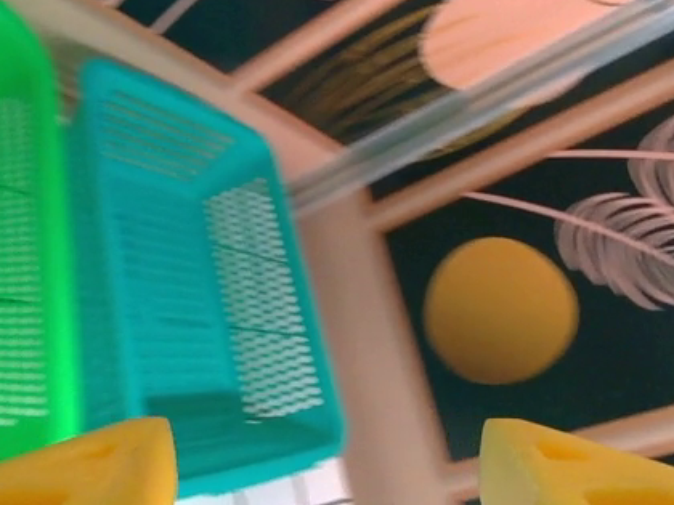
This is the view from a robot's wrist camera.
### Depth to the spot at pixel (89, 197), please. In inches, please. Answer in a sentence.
The z-distance from the camera to the spot at pixel (89, 197) is 18.4 in.

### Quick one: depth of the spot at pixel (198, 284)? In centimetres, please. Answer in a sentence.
The distance from the camera to the spot at pixel (198, 284) is 67.2 cm.

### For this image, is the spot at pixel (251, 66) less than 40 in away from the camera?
yes

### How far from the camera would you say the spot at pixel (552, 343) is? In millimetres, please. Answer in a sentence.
The camera sees the spot at pixel (552, 343) at a depth of 740 mm.

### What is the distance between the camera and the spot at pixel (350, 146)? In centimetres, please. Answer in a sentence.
The z-distance from the camera to the spot at pixel (350, 146) is 88.0 cm.

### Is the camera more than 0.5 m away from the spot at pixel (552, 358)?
yes

